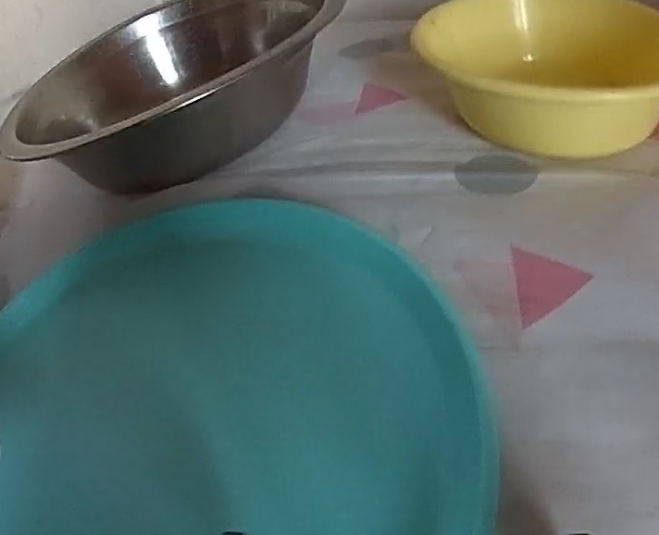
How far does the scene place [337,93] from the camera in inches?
10.75

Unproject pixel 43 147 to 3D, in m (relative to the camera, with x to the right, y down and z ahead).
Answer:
(-0.114, -0.052, 0.205)

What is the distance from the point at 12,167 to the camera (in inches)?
13.02

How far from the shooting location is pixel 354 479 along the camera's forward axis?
0.130 meters

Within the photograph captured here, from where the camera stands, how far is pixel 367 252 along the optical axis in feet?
0.568

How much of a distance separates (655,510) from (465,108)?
0.158 m

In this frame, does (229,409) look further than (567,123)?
No

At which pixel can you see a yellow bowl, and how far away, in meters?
(555,67), 0.237 meters

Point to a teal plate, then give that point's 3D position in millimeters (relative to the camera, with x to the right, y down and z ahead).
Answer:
[196, 410], at (-39, 40, 157)

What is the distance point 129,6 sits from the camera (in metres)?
0.381

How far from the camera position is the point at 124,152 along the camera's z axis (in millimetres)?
214

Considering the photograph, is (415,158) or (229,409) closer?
(229,409)

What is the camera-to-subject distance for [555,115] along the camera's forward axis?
0.178 metres

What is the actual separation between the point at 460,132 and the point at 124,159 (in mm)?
135

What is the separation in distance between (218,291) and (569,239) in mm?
114

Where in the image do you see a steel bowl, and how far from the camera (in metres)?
[177,84], 0.304 metres

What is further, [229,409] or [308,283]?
[308,283]

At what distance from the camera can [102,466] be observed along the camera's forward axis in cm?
15.2

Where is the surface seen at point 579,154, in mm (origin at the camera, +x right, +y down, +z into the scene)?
(90, -45, 194)

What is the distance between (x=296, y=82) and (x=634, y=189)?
14.6cm
